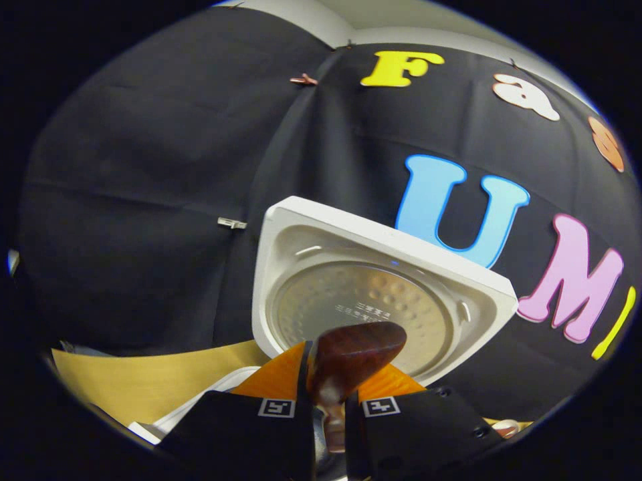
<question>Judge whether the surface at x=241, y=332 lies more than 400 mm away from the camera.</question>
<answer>yes</answer>
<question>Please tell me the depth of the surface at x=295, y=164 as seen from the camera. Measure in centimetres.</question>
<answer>approx. 64.0 cm</answer>
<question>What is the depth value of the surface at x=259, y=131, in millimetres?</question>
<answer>approx. 626 mm</answer>
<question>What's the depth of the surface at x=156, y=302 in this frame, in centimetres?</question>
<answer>approx. 69.5 cm</answer>
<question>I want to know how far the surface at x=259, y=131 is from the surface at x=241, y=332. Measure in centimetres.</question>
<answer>approx. 83.1 cm</answer>
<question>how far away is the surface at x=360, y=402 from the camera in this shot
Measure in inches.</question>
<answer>approx. 2.5 in</answer>
